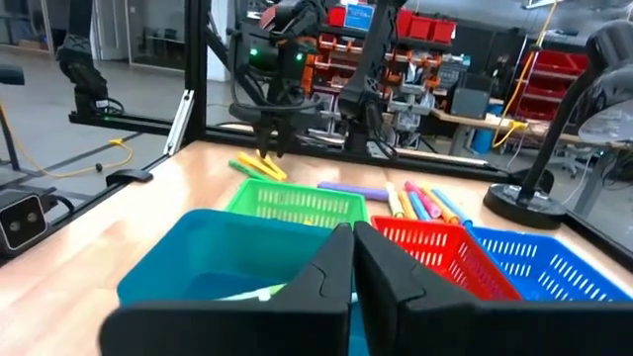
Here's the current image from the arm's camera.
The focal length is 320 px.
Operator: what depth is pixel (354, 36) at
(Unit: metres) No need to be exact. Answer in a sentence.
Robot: The depth of pixel (354, 36) is 2.21 metres.
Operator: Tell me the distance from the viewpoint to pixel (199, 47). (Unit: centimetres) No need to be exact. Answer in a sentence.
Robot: The camera sees pixel (199, 47) at a depth of 63 centimetres.
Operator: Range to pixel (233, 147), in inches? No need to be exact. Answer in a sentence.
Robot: The z-distance from the camera to pixel (233, 147) is 27 inches.
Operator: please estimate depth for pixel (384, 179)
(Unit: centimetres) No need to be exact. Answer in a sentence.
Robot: The camera sees pixel (384, 179) at a depth of 65 centimetres.
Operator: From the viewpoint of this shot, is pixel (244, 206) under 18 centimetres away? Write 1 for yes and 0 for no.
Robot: 0
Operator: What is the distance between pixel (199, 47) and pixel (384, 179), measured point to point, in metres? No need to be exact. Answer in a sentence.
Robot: distance from pixel (199, 47) to pixel (384, 179) is roughly 0.45 metres
